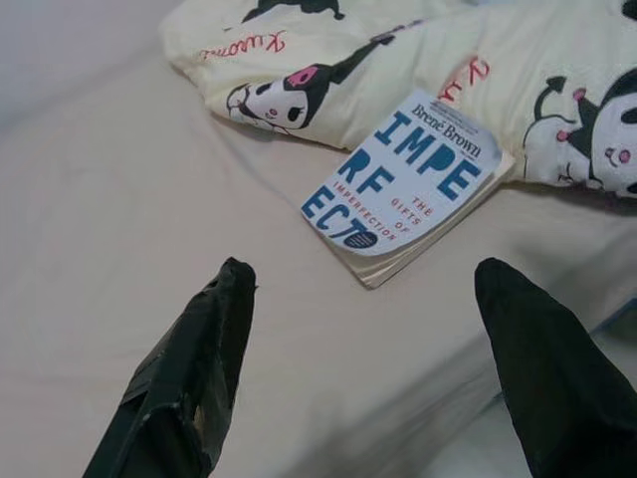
The location of the book at 430,164: how do I move the pillow cloth at 542,70 there, using the camera's left/right, up/down and forward/back? Use millimeters. 107 to the left, 91 down and 19 forward
Is the gripper opening of 430 millimeters wide enough to fit around the book? (yes/no) Yes.
